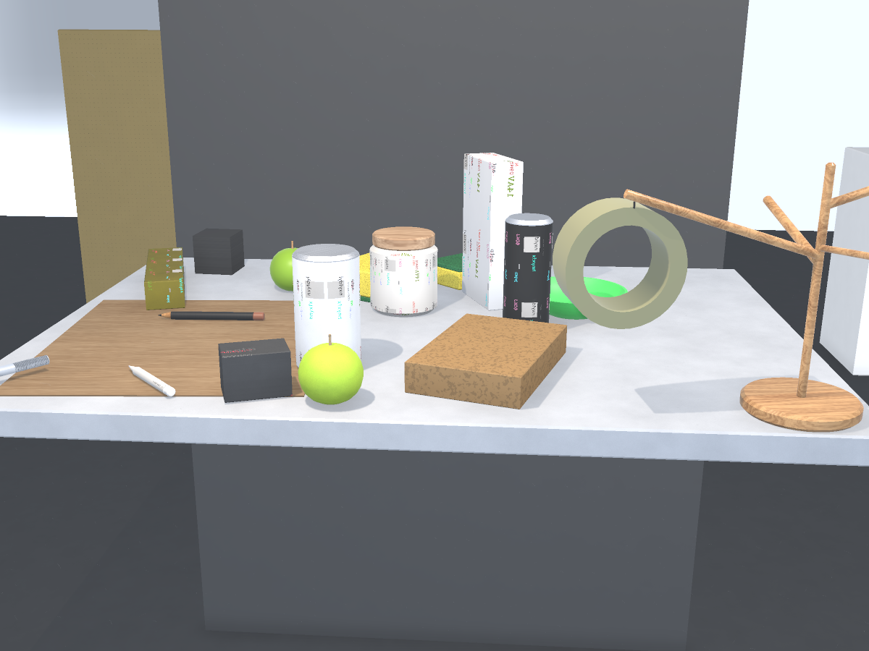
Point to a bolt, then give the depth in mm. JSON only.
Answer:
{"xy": [24, 365], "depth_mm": 932}

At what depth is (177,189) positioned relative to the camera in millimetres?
1538

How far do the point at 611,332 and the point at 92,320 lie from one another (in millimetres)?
610

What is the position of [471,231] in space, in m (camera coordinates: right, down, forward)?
(0.047, -0.119, 1.211)

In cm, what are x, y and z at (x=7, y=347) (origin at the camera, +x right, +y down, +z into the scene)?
(-150.7, 7.8, 336.1)

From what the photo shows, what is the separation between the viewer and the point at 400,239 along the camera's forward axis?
112.0cm

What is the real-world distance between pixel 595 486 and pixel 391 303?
67.2cm

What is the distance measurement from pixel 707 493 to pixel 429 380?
1.619m

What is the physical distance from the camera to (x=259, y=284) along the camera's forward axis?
129.4 cm

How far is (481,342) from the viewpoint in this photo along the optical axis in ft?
3.137

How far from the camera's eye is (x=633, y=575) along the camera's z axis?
5.539ft

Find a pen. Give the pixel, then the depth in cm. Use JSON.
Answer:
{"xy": [214, 315], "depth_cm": 112.3}

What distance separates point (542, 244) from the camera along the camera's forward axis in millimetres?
1043

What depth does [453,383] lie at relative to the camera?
0.887 meters

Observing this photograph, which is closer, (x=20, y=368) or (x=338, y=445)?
(x=338, y=445)

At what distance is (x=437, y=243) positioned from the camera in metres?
1.535

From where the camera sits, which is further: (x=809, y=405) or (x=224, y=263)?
(x=224, y=263)

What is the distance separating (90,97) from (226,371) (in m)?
2.824

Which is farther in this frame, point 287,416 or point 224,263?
point 224,263
